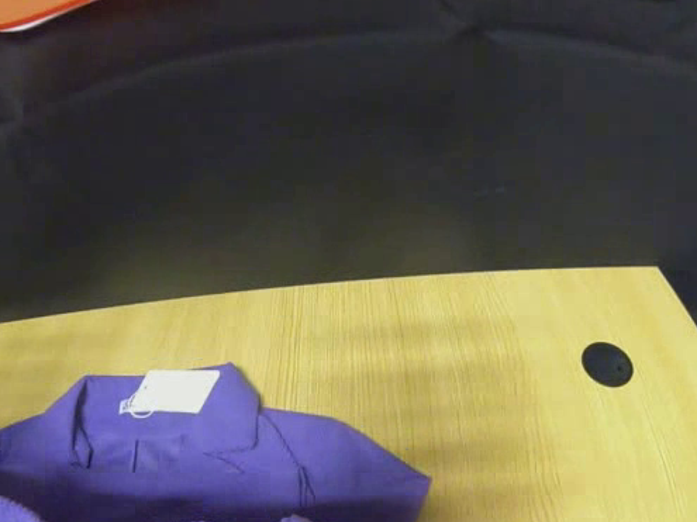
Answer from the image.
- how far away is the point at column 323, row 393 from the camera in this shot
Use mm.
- 378 millimeters
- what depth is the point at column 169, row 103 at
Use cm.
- 28.1 centimeters
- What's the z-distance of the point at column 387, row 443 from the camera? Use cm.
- 32.8 centimeters
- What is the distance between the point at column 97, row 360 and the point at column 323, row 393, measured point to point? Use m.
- 0.263 meters
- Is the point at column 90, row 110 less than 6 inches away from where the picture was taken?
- no
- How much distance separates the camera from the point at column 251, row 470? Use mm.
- 305 millimeters
